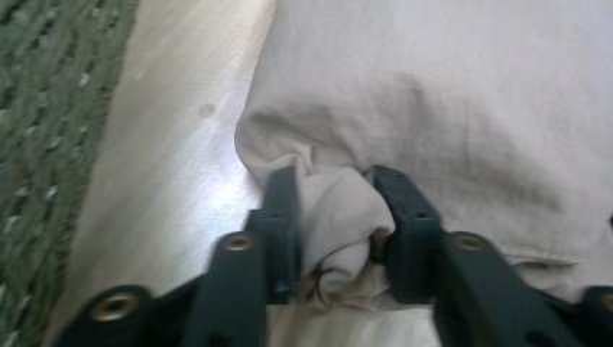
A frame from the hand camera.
how far the point at column 200, row 243 from the point at column 13, row 187
Report lengths in cm.

about 5.3 cm

So how far away from us is the point at column 566, row 208 in this picture, in cm?

about 9.1 cm

Say the depth of the point at column 437, row 80. Report lengths in cm.

about 9.3 cm

What is the distance between the camera and the point at column 13, row 187, in cm?

about 8.1 cm

the depth at the point at column 149, row 245, in cm?

about 10.9 cm

